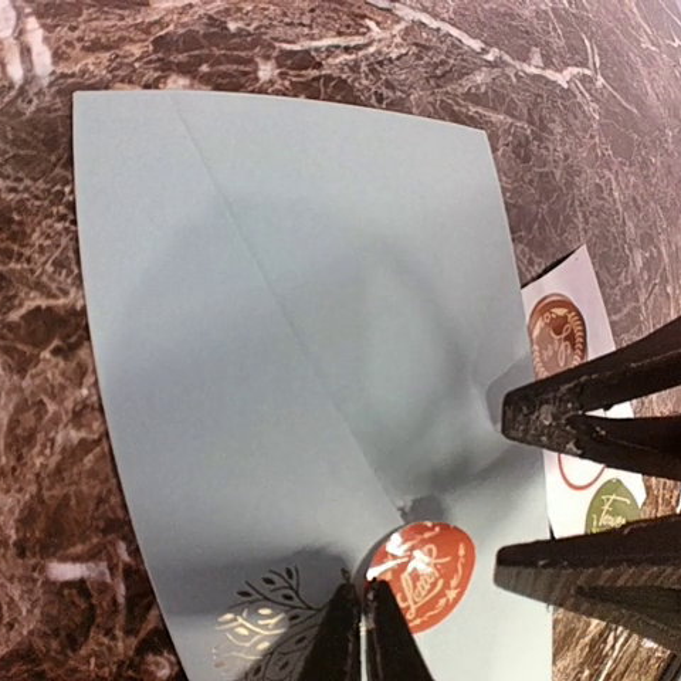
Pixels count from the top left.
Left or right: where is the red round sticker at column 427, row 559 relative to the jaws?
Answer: right
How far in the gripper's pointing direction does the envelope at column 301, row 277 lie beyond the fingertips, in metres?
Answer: 0.030 metres
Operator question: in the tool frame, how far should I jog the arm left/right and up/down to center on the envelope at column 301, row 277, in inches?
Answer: left: 0.5 inches, then up: 2.4 inches
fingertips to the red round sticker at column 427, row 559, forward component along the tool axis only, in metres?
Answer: 0.011 metres
